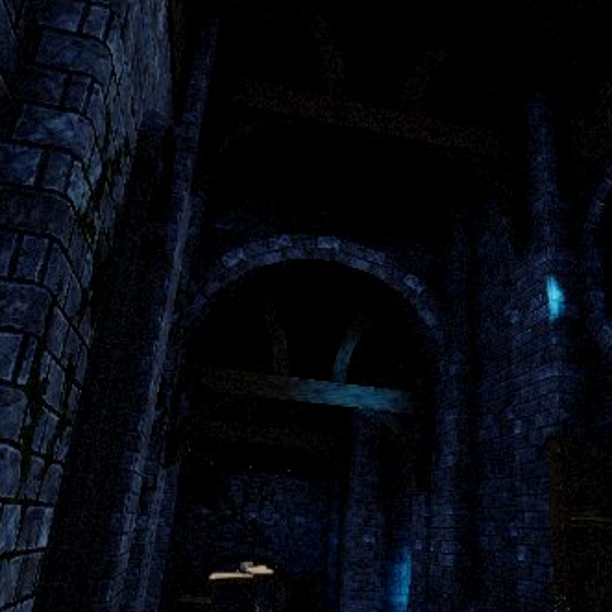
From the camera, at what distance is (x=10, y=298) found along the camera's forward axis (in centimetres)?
215

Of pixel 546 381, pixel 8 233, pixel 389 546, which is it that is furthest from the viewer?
pixel 389 546

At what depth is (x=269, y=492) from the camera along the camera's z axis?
1776 centimetres

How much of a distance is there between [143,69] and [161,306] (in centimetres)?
316

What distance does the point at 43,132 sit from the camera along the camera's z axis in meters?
2.39

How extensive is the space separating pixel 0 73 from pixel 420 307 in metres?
8.51

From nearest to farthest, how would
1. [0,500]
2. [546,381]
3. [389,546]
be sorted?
[0,500] < [546,381] < [389,546]

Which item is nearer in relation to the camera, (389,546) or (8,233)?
(8,233)

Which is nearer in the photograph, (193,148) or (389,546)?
(193,148)

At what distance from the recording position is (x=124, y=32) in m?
2.85

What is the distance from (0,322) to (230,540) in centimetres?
1652

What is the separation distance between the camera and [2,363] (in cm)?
207

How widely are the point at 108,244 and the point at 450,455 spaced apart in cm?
751

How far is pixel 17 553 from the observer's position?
7.59ft

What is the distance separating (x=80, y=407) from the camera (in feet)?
12.0

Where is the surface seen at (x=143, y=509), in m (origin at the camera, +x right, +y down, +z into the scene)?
(-2.22, 2.80, 8.20)

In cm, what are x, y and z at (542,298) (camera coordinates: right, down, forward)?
(295, -9, 720)

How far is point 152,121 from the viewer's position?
458 centimetres

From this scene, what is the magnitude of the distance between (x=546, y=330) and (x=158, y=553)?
10735 millimetres

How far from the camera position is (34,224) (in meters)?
2.26

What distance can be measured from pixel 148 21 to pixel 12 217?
1.69 metres

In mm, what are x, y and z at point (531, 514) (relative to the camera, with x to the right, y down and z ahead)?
(2638, 2436, 6716)
